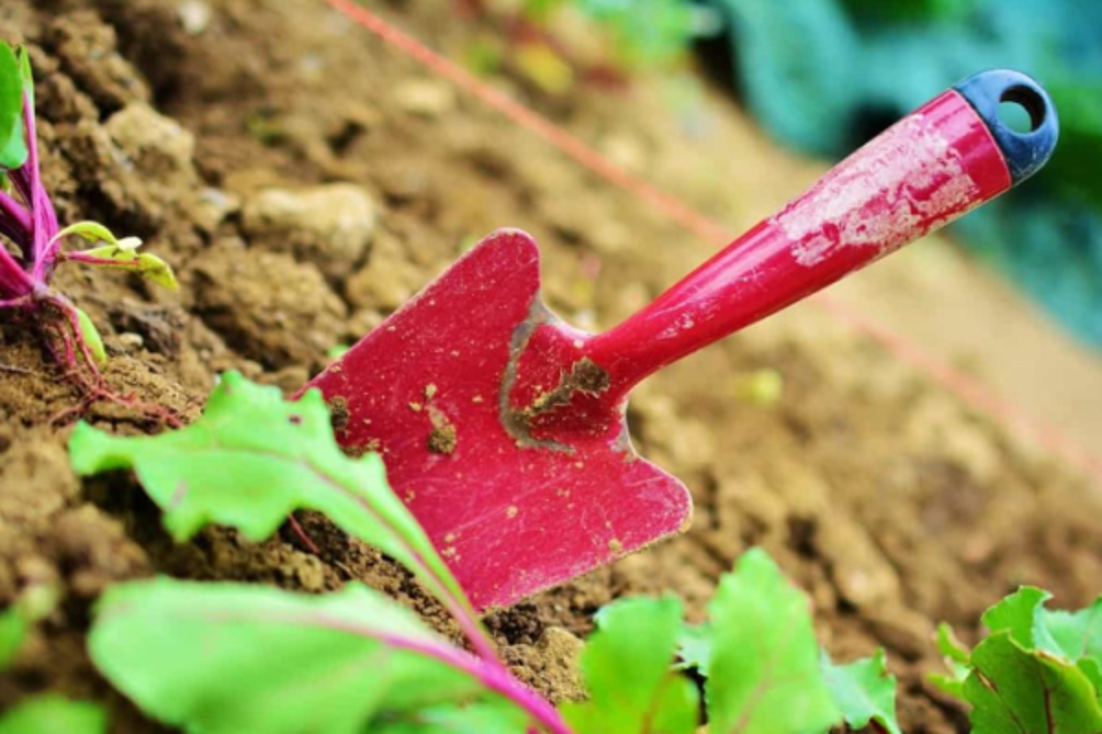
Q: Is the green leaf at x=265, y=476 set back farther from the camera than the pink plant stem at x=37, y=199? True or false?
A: false
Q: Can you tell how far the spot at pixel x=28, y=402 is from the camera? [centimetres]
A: 40.5 centimetres, roughly.
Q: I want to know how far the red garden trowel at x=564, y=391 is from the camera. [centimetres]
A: It's roughly 45.6 centimetres from the lens.
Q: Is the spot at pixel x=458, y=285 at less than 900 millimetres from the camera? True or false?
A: true
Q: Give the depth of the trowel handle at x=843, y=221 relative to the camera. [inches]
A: Looks like 16.8 inches.
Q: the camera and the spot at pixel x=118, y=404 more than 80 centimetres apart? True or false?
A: false
